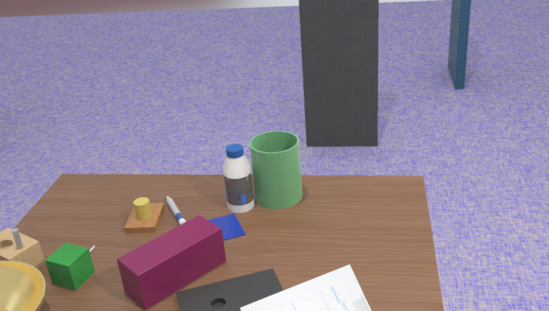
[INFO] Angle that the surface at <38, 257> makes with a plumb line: 0 deg
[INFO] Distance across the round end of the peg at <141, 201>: 2.7 centimetres
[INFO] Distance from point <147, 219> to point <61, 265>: 18.8 centimetres
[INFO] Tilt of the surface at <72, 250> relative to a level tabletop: 0 deg
